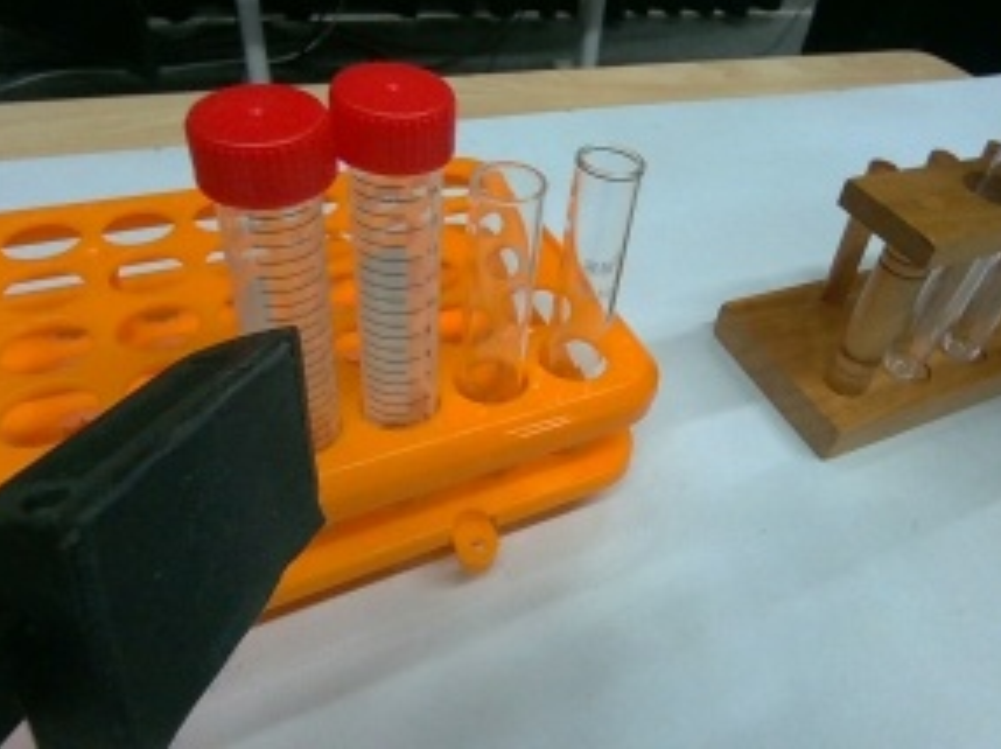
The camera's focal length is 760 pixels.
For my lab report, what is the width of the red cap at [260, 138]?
2.0 centimeters
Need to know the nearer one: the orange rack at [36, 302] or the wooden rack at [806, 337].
the orange rack
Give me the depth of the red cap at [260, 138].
11.1 centimeters
